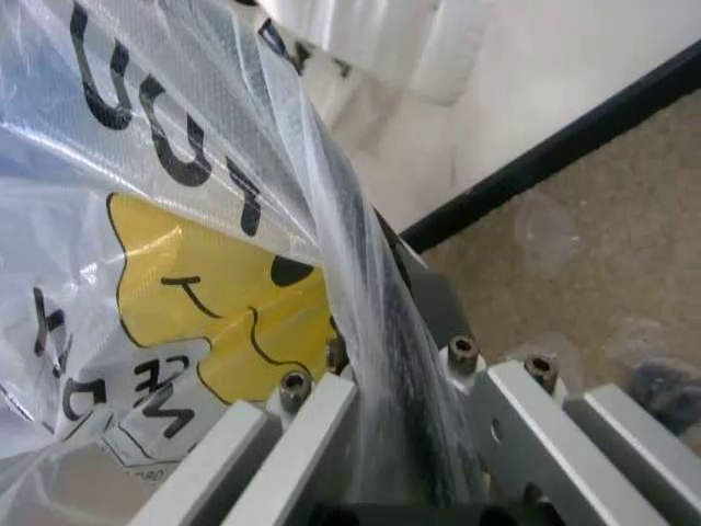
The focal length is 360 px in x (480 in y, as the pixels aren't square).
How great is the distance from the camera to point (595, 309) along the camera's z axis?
408 mm

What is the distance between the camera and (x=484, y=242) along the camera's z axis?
524 mm

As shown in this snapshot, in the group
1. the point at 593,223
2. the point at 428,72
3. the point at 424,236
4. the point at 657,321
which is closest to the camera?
the point at 428,72

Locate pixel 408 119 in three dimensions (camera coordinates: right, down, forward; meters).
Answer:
(0.075, -0.134, 0.435)

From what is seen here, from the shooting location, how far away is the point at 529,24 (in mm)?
361

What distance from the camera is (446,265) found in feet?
1.820

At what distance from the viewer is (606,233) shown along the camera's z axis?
16.64 inches

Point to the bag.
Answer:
(186, 252)

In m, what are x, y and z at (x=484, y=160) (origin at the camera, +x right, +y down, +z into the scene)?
(0.187, -0.107, 0.479)

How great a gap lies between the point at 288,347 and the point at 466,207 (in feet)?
1.452

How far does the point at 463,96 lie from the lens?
416 millimetres

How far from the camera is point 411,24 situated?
0.299 metres

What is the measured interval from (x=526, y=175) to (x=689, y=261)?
0.187m

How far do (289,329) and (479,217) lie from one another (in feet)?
1.504

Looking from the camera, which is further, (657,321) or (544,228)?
(544,228)

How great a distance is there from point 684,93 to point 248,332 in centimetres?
53.5

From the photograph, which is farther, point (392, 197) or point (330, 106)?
point (392, 197)

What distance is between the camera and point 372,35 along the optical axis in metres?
0.299
